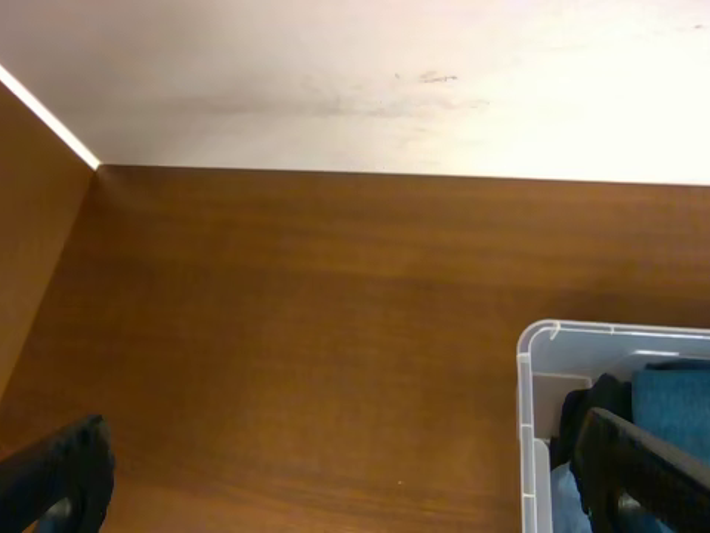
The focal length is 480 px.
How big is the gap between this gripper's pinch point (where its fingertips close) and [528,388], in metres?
0.342

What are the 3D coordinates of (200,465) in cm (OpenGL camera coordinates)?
(-17.4, -22.4, -53.6)

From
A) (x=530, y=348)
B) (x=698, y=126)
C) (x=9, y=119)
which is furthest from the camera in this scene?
(x=9, y=119)

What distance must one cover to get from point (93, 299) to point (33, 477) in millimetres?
658

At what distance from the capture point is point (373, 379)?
54.4cm

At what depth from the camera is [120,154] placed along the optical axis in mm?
718

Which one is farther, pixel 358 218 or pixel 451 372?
pixel 358 218

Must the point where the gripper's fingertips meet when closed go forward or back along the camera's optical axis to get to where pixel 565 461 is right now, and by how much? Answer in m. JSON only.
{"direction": "forward", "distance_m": 0.349}

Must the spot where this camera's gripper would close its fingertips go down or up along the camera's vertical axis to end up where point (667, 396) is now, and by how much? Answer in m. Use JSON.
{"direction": "down", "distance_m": 0.074}

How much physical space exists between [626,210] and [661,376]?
240mm

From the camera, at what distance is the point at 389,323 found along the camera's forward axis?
0.567 metres

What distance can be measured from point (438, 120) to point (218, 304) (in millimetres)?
352

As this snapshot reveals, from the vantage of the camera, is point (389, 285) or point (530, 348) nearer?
point (530, 348)

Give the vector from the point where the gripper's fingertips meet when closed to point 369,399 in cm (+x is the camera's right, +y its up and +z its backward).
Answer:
(1.7, -11.4, -44.0)

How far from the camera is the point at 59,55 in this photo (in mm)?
544

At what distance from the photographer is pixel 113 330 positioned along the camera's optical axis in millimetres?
626

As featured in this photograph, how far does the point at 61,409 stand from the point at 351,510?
38.4cm

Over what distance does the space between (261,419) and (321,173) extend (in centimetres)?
33.5

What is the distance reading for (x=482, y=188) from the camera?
0.620 metres

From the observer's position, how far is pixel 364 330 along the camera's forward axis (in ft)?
1.868

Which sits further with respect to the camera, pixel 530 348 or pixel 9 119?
pixel 9 119

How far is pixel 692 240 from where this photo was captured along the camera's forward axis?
0.547 m

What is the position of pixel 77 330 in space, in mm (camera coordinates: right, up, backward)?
(-371, -86, -636)

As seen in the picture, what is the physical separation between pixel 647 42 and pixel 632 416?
0.324 m

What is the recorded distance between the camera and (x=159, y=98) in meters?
0.585

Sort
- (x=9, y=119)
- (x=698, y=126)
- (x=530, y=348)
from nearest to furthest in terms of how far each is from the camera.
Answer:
(x=530, y=348)
(x=698, y=126)
(x=9, y=119)

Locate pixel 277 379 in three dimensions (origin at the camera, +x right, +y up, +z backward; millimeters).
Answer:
(-91, -133, -563)
